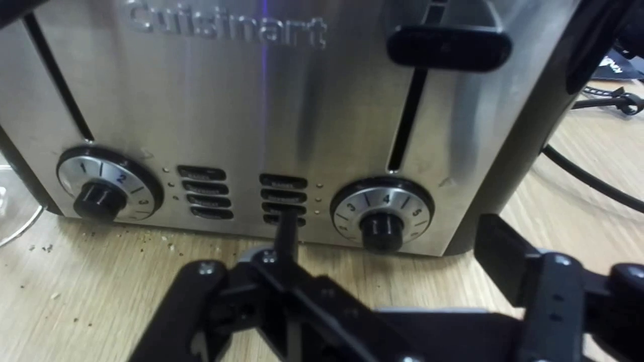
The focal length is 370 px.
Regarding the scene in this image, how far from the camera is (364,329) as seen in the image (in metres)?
0.079

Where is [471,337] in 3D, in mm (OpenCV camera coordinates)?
(35, 36, 87)

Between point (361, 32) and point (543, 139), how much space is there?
88 millimetres

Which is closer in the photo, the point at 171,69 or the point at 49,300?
the point at 171,69

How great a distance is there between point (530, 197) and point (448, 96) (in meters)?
0.170

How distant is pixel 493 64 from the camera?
3.83 inches

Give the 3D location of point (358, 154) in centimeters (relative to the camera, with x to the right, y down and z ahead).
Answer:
(1.6, -1.2, 16.0)

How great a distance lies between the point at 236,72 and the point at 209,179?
6.3cm

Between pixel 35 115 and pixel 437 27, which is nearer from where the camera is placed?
pixel 437 27

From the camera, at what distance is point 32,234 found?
22.2 cm

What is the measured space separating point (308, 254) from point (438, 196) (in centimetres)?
8.8

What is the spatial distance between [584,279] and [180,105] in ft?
0.500

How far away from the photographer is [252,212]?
198 millimetres

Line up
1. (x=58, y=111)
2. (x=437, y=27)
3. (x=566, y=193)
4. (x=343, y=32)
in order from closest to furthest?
1. (x=437, y=27)
2. (x=343, y=32)
3. (x=58, y=111)
4. (x=566, y=193)

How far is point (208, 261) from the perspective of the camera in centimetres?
11.1

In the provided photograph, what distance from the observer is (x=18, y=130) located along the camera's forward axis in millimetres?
171

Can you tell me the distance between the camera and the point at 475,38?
0.308 ft

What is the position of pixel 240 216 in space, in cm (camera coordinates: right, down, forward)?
(-4.4, 1.9, 20.1)

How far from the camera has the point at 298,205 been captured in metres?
0.189

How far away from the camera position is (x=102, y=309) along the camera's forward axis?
194 mm

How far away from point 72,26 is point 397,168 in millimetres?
135

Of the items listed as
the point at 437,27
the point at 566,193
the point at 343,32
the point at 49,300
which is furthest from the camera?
the point at 566,193

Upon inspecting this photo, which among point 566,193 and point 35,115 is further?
point 566,193
